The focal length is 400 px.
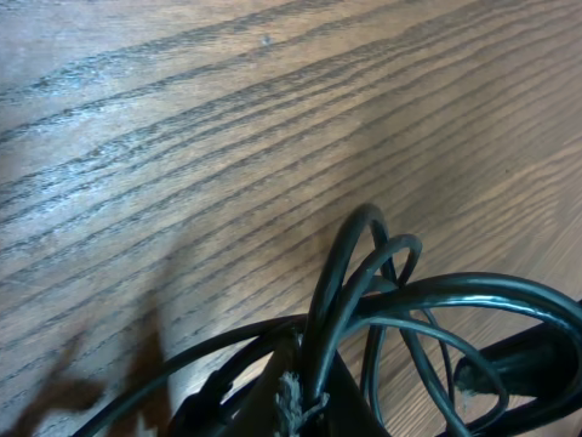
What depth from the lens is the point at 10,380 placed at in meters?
0.102

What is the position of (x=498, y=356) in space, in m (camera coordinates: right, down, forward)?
(0.069, 0.046, 0.127)

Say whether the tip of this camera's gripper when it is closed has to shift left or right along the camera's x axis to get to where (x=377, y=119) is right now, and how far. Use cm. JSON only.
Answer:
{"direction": "right", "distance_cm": 3.4}

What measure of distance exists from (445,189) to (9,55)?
0.638ft

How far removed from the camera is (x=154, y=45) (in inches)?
4.50

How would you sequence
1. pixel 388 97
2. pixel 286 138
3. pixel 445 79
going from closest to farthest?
pixel 286 138 → pixel 388 97 → pixel 445 79

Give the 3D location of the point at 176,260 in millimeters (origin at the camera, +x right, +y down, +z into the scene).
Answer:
(-35, 13, 125)

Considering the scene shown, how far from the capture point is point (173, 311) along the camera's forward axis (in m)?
0.126

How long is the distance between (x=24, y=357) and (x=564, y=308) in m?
0.143

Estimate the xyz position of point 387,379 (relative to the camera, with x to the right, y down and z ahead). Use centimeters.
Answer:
(5.0, 8.3, 19.9)

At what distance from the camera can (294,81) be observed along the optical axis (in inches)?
5.70

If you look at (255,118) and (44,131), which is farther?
(255,118)

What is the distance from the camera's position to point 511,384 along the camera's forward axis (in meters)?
0.130

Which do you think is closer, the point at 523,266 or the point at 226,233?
the point at 226,233

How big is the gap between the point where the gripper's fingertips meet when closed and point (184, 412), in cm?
5.0

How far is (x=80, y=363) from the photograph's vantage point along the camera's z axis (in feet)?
0.366

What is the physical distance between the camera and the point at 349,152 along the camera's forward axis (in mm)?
166

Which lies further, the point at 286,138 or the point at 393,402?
the point at 393,402

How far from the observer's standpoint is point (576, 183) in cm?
34.8

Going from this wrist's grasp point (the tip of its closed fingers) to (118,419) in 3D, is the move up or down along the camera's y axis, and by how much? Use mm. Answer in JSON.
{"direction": "down", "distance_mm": 25}

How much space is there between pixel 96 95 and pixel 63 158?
1.9 centimetres

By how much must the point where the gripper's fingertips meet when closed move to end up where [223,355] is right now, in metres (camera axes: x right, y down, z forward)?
(-0.028, 0.014, 0.044)

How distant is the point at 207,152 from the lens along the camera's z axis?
0.128 metres

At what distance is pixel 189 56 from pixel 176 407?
11.1cm

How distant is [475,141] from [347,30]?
4.61 inches

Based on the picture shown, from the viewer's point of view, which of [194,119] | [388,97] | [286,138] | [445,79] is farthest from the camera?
[445,79]
